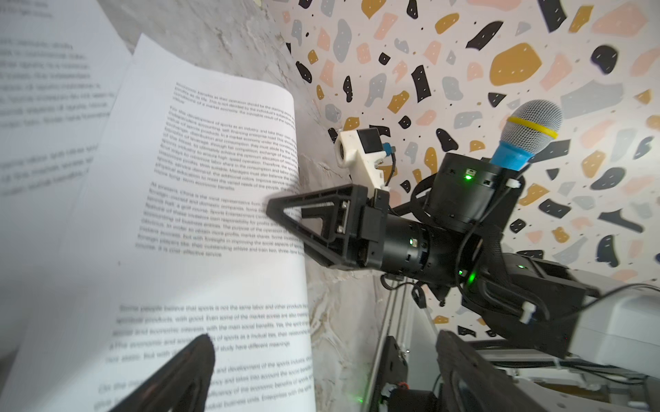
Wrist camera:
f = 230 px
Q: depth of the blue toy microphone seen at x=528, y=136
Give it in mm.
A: 254 millimetres
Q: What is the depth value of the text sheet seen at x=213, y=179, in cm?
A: 19.6 centimetres
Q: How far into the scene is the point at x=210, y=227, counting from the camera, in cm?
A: 18.2 centimetres
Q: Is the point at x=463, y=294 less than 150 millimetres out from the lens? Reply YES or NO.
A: NO
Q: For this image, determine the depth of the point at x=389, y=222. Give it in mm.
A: 218 millimetres
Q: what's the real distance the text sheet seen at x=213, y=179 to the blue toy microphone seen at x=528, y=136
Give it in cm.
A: 32.8 centimetres
